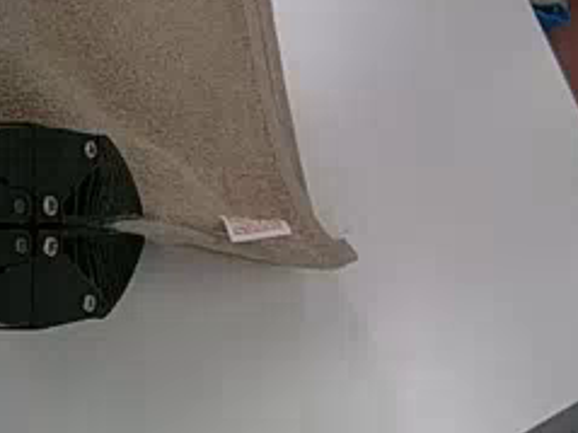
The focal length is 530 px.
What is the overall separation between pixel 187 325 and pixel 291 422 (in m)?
0.065

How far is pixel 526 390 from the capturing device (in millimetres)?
300

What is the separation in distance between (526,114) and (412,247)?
17.2cm

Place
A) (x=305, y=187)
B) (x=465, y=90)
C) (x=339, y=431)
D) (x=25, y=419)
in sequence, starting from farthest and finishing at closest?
(x=465, y=90) > (x=305, y=187) > (x=339, y=431) > (x=25, y=419)

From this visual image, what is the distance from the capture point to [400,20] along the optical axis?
37.2 cm

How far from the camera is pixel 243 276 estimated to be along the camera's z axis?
254mm

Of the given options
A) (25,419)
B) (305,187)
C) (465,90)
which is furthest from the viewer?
(465,90)

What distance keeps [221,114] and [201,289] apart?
0.301ft

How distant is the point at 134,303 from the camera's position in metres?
0.230

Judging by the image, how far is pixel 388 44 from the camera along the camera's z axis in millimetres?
357

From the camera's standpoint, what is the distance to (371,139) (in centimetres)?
31.9

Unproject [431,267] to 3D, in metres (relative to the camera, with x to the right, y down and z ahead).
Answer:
(0.084, 0.030, 0.304)

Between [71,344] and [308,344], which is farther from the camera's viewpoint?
[308,344]

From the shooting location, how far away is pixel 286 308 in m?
0.257

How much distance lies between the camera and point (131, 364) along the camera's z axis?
0.222m

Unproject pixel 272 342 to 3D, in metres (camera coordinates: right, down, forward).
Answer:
(-0.008, 0.059, 0.248)

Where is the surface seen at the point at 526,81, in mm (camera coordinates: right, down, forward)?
(190, -108, 410)

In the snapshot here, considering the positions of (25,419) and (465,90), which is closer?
(25,419)

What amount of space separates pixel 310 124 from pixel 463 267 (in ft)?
0.413

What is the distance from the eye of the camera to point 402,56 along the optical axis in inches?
14.13

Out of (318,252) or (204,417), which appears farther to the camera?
(318,252)

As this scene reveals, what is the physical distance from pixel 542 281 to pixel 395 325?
126 millimetres

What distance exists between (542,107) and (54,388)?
386 mm
